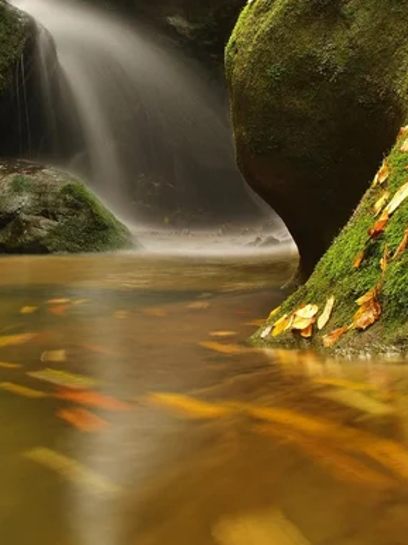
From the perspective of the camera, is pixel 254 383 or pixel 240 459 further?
pixel 254 383

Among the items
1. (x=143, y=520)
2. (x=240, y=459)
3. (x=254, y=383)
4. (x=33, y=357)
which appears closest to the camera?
(x=143, y=520)

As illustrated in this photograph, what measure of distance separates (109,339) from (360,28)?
1.96 meters

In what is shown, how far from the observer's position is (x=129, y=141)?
512 inches

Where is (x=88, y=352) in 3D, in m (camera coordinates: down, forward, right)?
(0.27, 2.49, -0.39)

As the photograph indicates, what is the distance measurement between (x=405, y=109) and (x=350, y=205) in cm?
80

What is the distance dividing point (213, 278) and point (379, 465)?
4.17 meters

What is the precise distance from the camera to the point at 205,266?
260 inches

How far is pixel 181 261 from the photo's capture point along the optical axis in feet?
23.6

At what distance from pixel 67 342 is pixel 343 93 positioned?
6.13 ft

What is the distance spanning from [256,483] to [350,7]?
2934mm

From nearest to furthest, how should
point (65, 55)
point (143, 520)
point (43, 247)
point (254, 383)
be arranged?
point (143, 520), point (254, 383), point (43, 247), point (65, 55)

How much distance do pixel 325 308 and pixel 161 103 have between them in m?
11.7

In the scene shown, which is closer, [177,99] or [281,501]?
[281,501]

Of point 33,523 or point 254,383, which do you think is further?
point 254,383

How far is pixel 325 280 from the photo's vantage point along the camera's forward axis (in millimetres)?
2619

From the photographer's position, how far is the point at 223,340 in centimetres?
267

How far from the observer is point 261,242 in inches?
401

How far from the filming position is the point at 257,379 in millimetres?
1955

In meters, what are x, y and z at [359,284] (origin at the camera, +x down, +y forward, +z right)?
(0.04, 2.42, 0.50)

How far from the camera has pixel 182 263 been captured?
7.01m

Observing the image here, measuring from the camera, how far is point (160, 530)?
3.44 ft

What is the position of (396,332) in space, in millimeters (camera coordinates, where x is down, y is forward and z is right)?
(169, 2128, 541)
